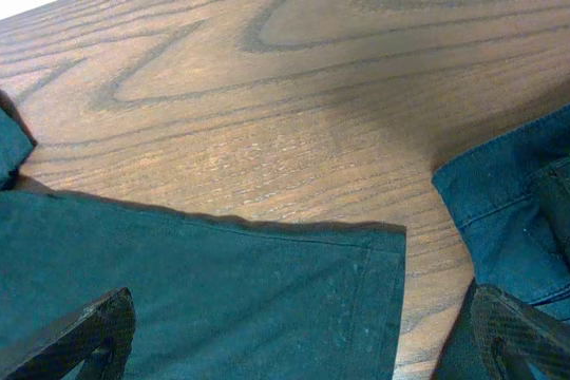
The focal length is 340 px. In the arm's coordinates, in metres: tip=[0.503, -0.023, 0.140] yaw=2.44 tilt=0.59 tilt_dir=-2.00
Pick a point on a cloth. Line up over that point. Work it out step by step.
Cloth: at (543, 262)
Going straight down, the gripper lands at: (338, 267)
Error right in the image: about 0.113 m
Error up in the image: about 0.007 m
Image right, in the arm's axes = (cos(yaw), sin(yaw)) = (cos(2.44), sin(2.44)) = (-0.764, 0.645)
Image up, in the arm's axes = (-sin(yaw), cos(yaw)) = (-0.645, -0.764)
Move = error right * image right + error up * image up = 0.113 * (-0.764, 0.645) + 0.007 * (-0.645, -0.764) = (-0.091, 0.068) m
Target = tip + move = (0.503, -0.023) + (-0.091, 0.068) = (0.412, 0.045) m
Length of the move = sqrt((-0.091)^2 + 0.068^2) = 0.114 m
Already lined up (within 0.02 m)? 0.114 >= 0.02, so no
